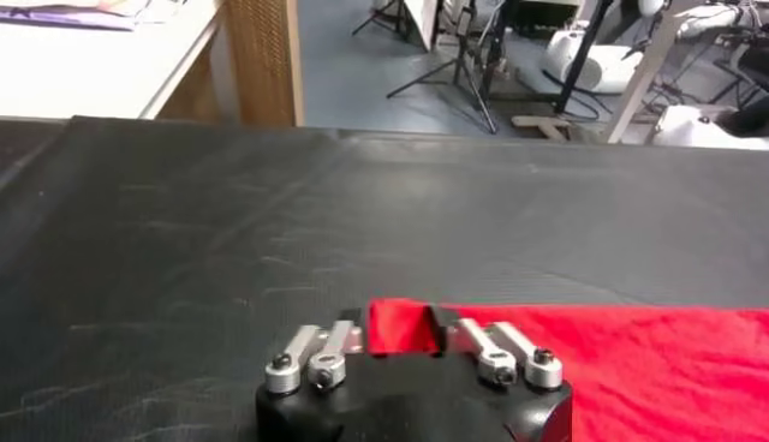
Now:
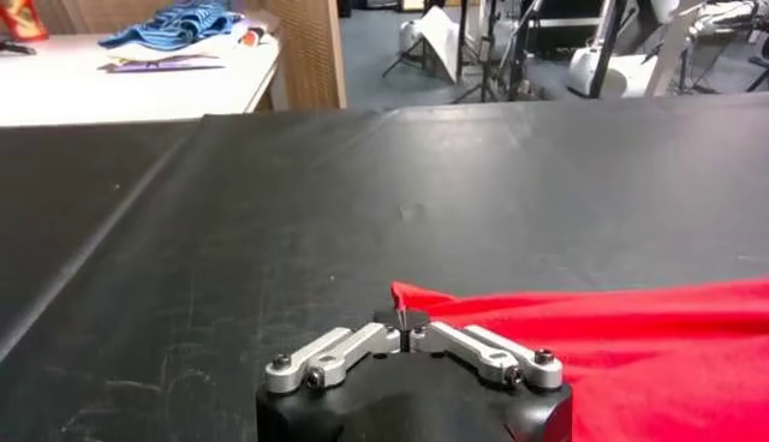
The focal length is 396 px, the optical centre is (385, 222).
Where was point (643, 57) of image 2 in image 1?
[623, 50]
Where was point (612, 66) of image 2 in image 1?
[590, 56]
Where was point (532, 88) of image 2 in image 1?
[508, 67]
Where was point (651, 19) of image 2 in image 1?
[634, 10]
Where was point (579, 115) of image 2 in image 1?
[594, 170]
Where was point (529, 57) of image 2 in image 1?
[507, 31]
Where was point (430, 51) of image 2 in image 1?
[406, 13]
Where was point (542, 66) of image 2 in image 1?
[519, 43]
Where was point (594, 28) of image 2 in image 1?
[574, 8]
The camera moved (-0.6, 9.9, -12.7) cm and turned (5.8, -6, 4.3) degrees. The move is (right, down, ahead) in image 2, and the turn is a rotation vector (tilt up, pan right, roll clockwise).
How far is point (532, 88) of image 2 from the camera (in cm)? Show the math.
In image 1: (508, 67)
Lens distortion: small
Corrected for the turn = (508, 67) rotated by (-5.8, 6, -4.3) degrees = (539, 97)
Shift in y = 97 - 88 = 9 px, too small to triangulate
Estimated depth: about 288.7 cm
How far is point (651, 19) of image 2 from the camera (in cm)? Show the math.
In image 1: (634, 10)
Lens distortion: small
Corrected for the turn = (634, 10) rotated by (-5.8, 6, -4.3) degrees = (665, 27)
Shift in x = 665 - 651 = 14 px
Pixels from centre = 665 - 385 = 280 px
Depth = (focal length * move right - pixels from centre * move ahead) / shift = (396 * (-0.6) - 280 * (-12.7)) / 14 = (-237.6 - (-3556)) / 14 = 3318.4 / 14 = 237.0 cm
